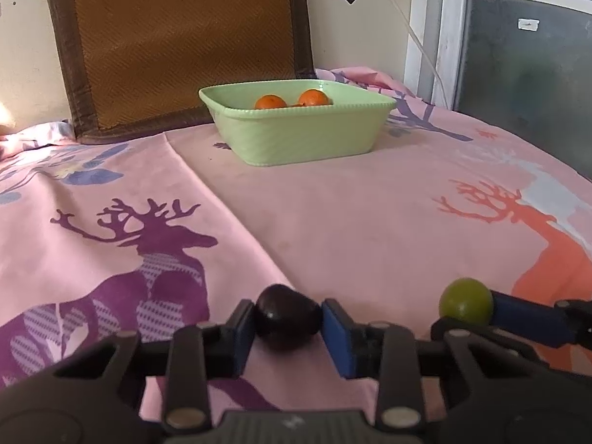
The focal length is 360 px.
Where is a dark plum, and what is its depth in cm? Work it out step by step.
Position in the image: (286, 323)
Endpoints: (255, 302), (313, 336)
Size in the image = sqrt((313 - 255)^2 + (336 - 302)^2) = 67 px
True size ≈ 2.8 cm
Distance = focal length * true size / size in the image = 360 * 2.8 / 67 = 15.0 cm
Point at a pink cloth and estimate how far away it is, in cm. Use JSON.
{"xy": [333, 206], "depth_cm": 25.8}
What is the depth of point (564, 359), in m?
0.143
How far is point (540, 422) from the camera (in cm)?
4.8
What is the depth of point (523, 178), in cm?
32.5
